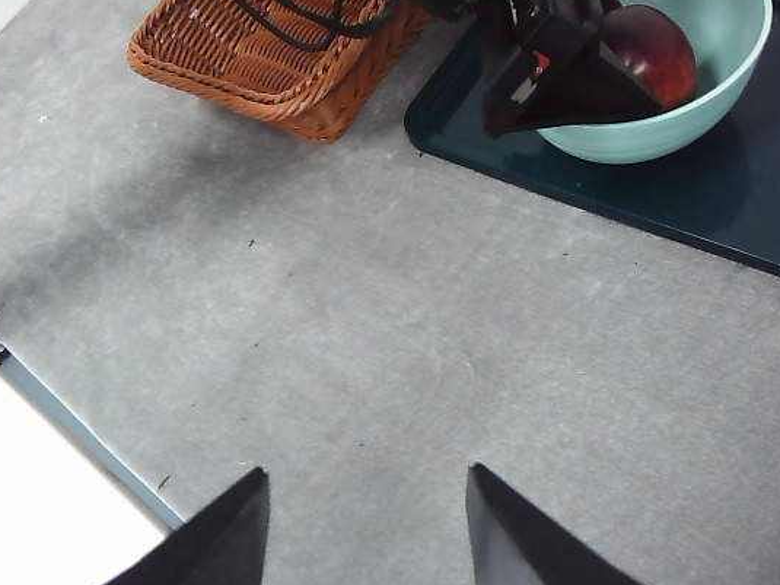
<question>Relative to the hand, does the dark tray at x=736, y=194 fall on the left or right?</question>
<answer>Right for the dark tray at x=736, y=194.</answer>
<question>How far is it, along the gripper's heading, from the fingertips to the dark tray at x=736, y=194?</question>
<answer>8.4 inches in the pointing direction.</answer>
